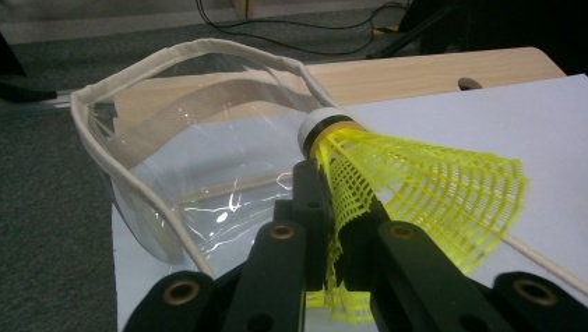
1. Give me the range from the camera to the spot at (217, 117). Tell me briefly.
The camera is separated from the spot at (217, 117) by 35.9 cm.
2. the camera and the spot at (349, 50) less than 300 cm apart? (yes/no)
Yes
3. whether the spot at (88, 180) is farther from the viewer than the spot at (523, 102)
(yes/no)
Yes
